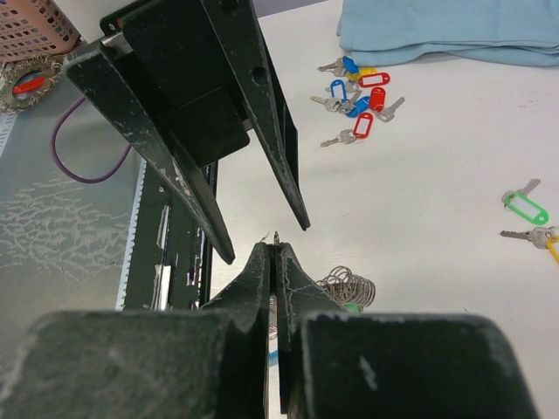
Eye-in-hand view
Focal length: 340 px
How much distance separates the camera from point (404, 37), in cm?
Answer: 53.4 cm from the camera.
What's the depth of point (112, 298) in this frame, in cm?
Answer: Somewhere near 48.1 cm.
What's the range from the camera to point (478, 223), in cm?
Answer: 40.9 cm.
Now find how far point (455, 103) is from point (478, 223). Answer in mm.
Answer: About 189 mm, straight-line.
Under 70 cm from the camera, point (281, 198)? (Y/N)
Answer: Y
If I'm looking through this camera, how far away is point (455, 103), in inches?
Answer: Around 19.2 in.
